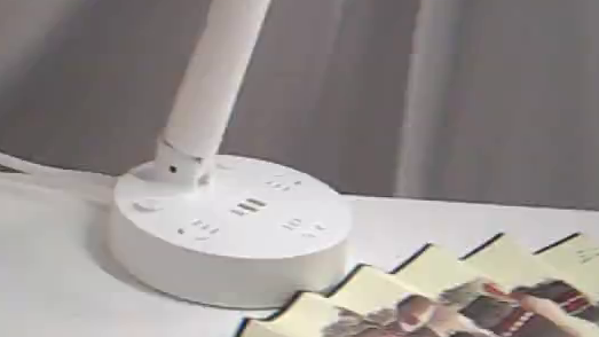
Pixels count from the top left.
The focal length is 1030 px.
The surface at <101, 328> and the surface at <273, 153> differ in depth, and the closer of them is the surface at <101, 328>.
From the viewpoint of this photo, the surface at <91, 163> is 5 ft away.
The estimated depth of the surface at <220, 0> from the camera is 2 ft.
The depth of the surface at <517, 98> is 5 ft.
